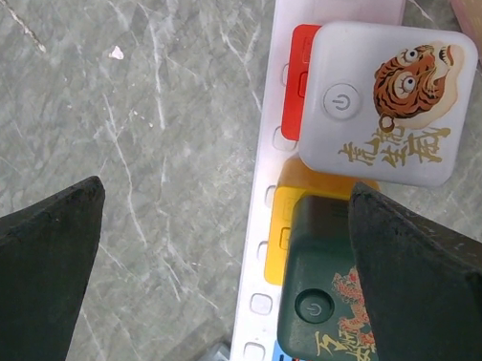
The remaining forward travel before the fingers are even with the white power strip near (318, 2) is 14.6 centimetres.
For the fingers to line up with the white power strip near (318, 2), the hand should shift 5.2 centimetres to the right.
